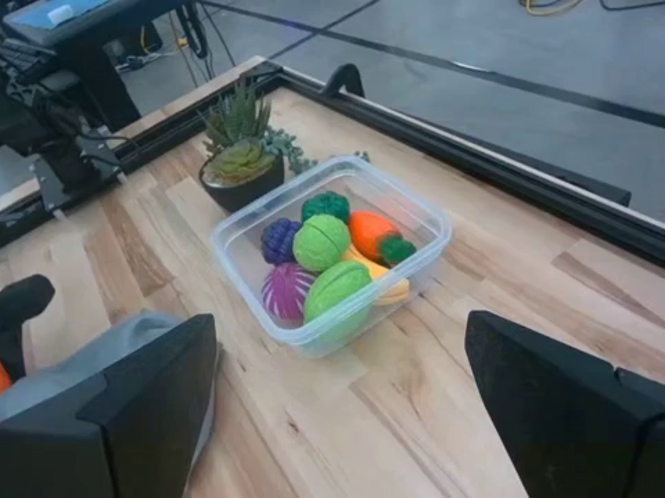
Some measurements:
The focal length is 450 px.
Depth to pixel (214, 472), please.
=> 330mm
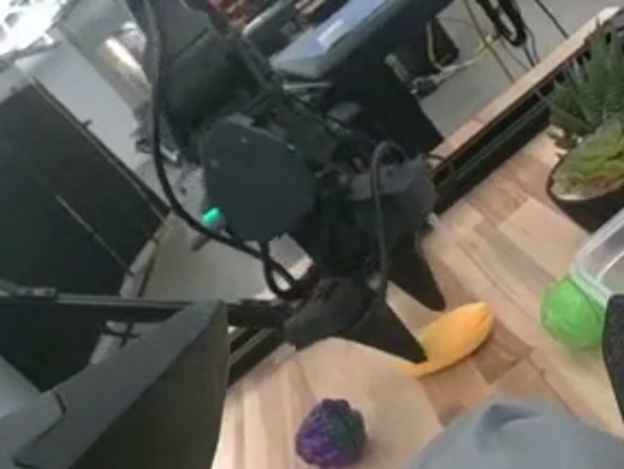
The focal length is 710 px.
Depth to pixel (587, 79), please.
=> 506mm
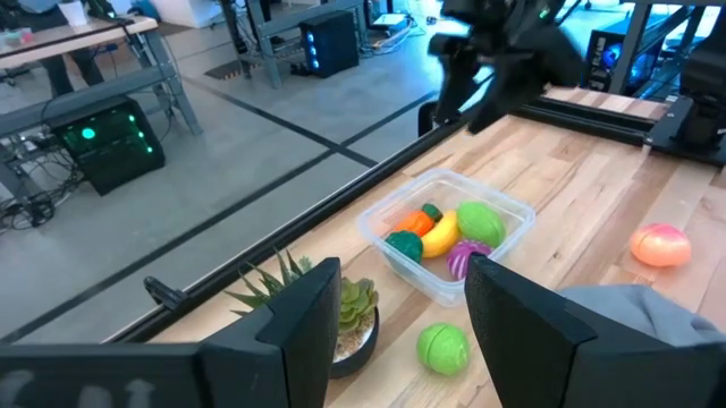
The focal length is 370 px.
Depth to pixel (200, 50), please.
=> 4449mm
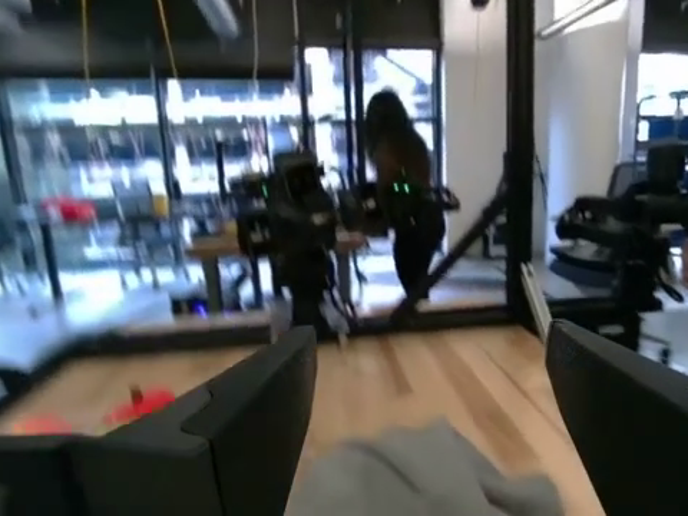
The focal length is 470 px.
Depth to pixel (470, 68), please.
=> 4564mm
